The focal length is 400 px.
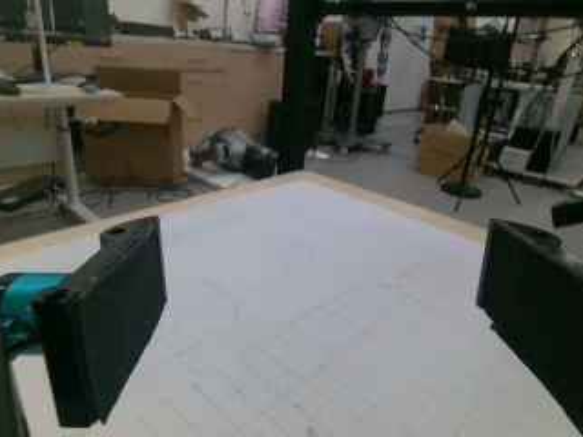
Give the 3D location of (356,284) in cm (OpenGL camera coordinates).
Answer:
(6.6, -6.8, -40.5)

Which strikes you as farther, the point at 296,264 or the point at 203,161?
the point at 203,161

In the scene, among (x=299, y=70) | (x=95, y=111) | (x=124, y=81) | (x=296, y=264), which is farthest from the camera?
(x=124, y=81)

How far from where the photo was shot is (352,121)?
3.632m

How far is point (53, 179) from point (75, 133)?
362 mm

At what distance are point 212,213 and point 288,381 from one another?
303 millimetres

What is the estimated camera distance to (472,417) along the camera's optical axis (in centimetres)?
26.5

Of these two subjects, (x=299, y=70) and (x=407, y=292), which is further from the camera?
(x=299, y=70)

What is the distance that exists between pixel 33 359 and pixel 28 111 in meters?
1.984

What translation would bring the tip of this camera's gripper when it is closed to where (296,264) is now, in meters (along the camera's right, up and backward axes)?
(-0.002, -0.043, -0.316)

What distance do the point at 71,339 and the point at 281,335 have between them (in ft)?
0.904

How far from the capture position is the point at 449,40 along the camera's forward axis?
3.168 meters

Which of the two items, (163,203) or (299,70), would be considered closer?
(299,70)

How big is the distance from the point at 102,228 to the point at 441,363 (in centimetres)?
40.8

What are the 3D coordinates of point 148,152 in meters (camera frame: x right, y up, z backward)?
(-0.831, 0.386, -2.274)

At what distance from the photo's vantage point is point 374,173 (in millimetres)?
2970

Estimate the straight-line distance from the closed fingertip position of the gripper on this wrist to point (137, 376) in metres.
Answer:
0.220

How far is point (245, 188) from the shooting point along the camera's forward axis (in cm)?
69.4

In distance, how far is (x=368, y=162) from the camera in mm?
3244

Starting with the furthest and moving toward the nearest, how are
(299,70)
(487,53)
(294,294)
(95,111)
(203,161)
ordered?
(487,53) > (203,161) > (95,111) > (299,70) > (294,294)

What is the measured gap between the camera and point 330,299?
1.235 ft

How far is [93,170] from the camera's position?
90.86 inches

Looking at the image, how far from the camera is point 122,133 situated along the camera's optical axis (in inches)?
87.14

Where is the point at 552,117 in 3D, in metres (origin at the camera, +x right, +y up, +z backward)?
(2.009, 0.778, -3.063)

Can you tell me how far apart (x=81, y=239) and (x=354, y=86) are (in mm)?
3477

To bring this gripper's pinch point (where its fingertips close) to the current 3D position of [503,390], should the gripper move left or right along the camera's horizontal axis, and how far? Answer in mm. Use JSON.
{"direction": "right", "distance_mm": 148}

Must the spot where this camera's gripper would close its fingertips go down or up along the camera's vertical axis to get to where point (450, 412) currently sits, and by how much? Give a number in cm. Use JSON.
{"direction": "down", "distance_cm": 12.4}
